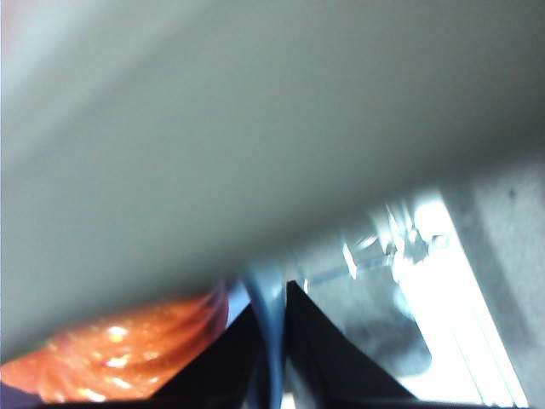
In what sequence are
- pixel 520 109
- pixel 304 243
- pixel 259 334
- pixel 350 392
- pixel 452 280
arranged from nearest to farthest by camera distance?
pixel 350 392 < pixel 259 334 < pixel 520 109 < pixel 452 280 < pixel 304 243

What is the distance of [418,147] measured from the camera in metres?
0.203

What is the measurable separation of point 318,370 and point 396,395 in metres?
0.014

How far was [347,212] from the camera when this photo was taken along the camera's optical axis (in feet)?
0.735

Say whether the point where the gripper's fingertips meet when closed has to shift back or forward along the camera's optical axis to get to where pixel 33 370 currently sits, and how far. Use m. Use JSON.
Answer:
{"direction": "forward", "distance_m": 0.022}

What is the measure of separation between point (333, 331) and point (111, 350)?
8.0cm

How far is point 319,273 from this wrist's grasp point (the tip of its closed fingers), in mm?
126

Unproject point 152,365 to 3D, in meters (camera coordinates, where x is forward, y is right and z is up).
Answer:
(0.122, -0.040, -0.051)

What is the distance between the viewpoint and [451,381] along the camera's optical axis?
0.228m

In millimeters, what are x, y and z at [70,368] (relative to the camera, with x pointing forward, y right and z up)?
(134, -73, -57)

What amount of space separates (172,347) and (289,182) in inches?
4.69

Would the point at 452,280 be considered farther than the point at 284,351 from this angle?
Yes

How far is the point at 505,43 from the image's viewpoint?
0.179m

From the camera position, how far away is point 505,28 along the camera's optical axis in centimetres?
17.7

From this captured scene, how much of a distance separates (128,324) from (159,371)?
0.019m

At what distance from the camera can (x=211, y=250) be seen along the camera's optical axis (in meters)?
0.233

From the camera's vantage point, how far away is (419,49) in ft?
0.627

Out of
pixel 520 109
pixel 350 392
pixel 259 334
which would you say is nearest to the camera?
pixel 350 392

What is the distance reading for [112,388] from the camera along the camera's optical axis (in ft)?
0.410

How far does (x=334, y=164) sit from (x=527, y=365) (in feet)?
0.498

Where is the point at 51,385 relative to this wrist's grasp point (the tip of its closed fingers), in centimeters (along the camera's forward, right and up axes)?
(1.7, -8.4, -3.7)

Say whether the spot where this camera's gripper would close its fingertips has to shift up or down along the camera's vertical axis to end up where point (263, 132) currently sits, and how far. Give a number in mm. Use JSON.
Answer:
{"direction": "up", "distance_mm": 70}

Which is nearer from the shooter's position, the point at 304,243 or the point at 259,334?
the point at 259,334

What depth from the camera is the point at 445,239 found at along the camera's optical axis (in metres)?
0.211

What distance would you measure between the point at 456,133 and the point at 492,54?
0.127 feet

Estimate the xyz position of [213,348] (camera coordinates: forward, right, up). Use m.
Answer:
(0.082, -0.014, -0.031)

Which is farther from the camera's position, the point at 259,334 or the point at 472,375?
the point at 472,375
